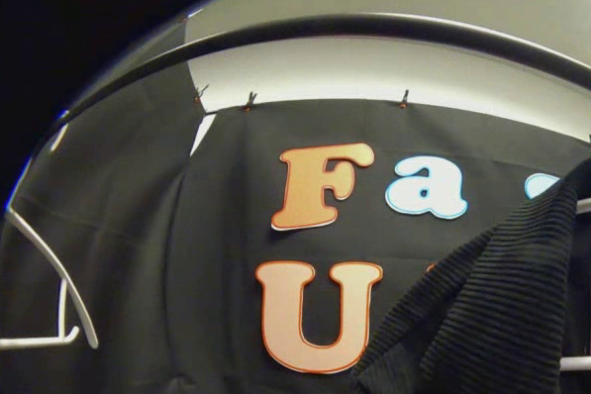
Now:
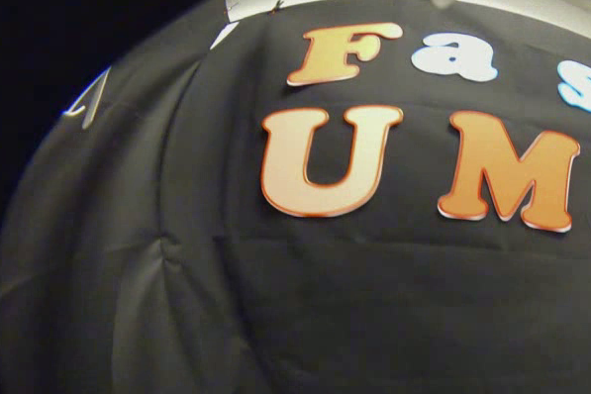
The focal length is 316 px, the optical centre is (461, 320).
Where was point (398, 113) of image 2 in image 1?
[378, 270]
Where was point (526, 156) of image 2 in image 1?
hidden
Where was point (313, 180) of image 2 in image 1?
[309, 339]
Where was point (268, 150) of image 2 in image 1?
[265, 305]
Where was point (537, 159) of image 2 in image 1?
hidden
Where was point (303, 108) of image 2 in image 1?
[291, 260]
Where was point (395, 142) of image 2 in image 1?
[378, 300]
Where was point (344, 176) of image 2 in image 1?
[336, 337]
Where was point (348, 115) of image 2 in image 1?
[333, 272]
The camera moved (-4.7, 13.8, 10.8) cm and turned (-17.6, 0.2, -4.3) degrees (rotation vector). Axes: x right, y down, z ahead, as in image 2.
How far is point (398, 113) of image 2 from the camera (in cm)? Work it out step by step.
Match in image 1: (378, 270)
Lens distortion: too large to triangulate
Depth by eye ≈ 52.8 cm
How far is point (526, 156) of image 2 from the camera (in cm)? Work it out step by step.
Match in image 1: hidden, so can't triangulate
Depth by eye ≈ 64.4 cm
